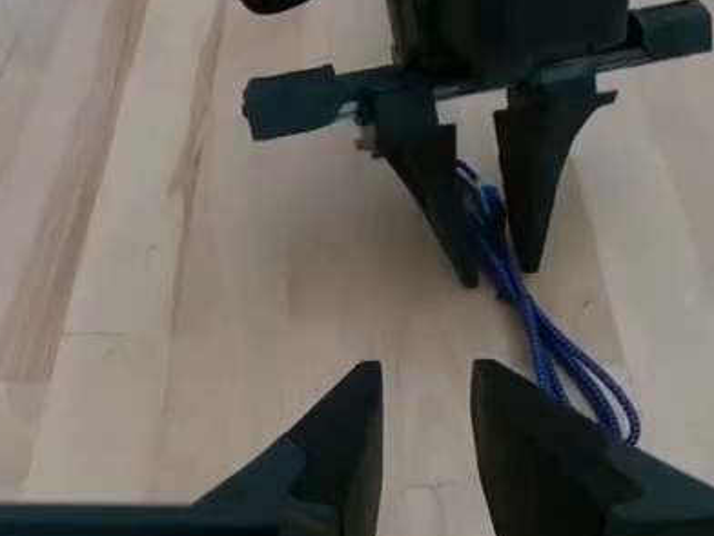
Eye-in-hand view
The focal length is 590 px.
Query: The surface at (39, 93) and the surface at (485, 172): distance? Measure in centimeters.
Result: Approx. 23.8 cm
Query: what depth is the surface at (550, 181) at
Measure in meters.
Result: Approx. 0.236 m
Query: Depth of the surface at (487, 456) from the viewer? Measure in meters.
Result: Approx. 0.092 m
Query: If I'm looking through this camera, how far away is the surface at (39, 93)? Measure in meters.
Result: Approx. 0.317 m
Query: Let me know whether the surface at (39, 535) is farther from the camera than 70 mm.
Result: No
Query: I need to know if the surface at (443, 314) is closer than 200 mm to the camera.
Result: No
